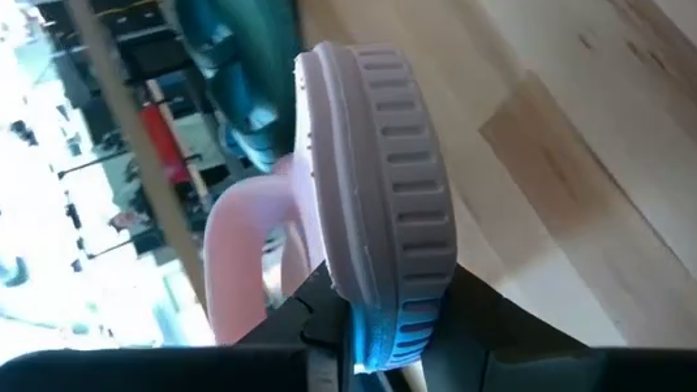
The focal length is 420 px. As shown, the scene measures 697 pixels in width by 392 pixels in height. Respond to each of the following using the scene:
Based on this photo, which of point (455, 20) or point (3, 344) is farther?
point (3, 344)

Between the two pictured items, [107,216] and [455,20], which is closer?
[455,20]

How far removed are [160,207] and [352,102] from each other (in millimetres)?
206

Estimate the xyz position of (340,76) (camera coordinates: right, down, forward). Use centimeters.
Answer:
(-0.2, -2.4, 8.3)

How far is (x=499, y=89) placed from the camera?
17.2 centimetres

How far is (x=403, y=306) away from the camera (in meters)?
0.075

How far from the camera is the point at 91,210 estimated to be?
359.8cm

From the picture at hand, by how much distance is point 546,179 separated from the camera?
170mm

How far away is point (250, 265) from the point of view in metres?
0.200

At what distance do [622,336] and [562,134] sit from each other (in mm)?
87

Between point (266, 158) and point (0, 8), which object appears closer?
point (266, 158)

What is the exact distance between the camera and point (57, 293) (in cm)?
344.3

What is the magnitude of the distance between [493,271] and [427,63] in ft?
0.384

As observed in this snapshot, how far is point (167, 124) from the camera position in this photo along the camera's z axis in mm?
3226

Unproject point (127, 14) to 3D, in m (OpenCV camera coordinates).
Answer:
(-1.867, -1.528, 3.536)

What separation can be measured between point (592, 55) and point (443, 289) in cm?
10.2

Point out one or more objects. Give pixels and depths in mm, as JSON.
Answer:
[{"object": "pink slide", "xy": [370, 202], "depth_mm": 75}]

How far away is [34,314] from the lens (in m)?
3.365
